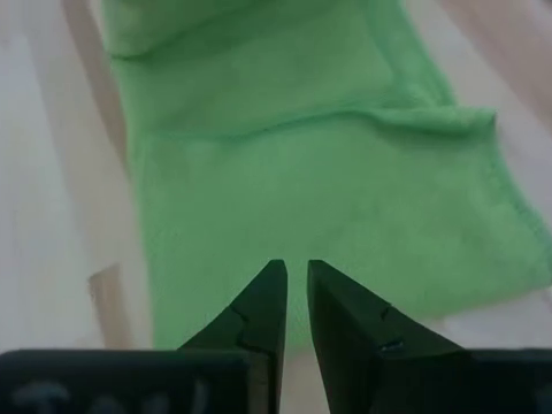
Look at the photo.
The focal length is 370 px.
### the depth at the green towel at (316, 196)? Roughly is fine. Reply in plain English.
Somewhere near 7 in.

### Estimate depth: the point at (117, 265). Roughly is fine. Reply in plain English.
7 in.

### Estimate depth: the point at (450, 85). Roughly is fine. Reply in plain English.
Roughly 7 in from the viewpoint.

### Distance of the point at (459, 190) from camera < 9 in? Yes or no?
yes

### Depth of the point at (109, 236) from the viewer? Roughly is fine. Reply in plain English.
Roughly 7 in.

### Say how far the point at (391, 129) is from the green towel at (316, 196). Roughly is fine. Reply in plain English.
Estimated: 2 in.

